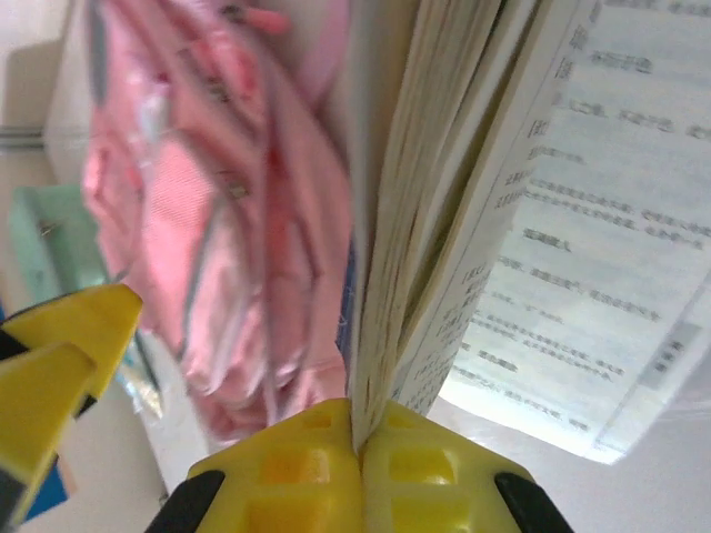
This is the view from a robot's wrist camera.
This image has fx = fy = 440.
How distant is pixel (23, 429) from pixel (209, 305) (cm)? Number only.
20.0
pixel (264, 148) further from lens than pixel (136, 29)
(Y/N)
N.
Let me know the depth of pixel (23, 429). Use cm. Number only.
13.1
Camera distance of pixel (538, 376) (cm)? Number only.
22.2
camera distance: pixel (209, 305) less than pixel (601, 180)? (Y/N)
N.
What depth would a depth sensor at the camera report for pixel (534, 209) (cm)? Number only.
20.0
How much is the distance from pixel (601, 180) to pixel (538, 376) (cm)? Number only.
10.1
